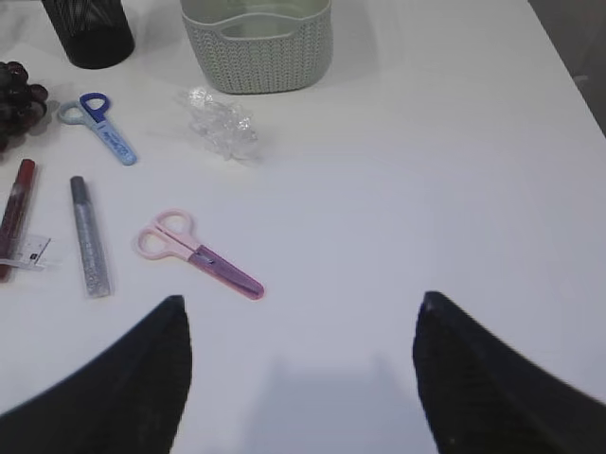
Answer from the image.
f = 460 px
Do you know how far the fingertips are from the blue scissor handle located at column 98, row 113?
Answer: approximately 450 millimeters
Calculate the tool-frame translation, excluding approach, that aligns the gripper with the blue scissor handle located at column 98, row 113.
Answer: left 206 millimeters and down 38 millimeters
